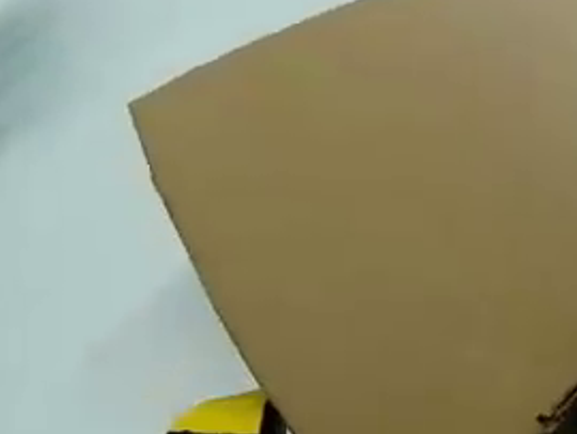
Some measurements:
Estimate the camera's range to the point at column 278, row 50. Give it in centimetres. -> ~15.5 cm
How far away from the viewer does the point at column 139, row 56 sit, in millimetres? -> ~348 mm
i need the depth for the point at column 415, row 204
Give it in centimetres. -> ~10.9 cm
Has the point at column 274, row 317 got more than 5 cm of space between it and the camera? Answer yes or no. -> Yes
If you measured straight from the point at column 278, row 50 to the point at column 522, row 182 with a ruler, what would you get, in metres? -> ~0.096 m
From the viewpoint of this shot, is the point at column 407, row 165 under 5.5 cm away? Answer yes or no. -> No
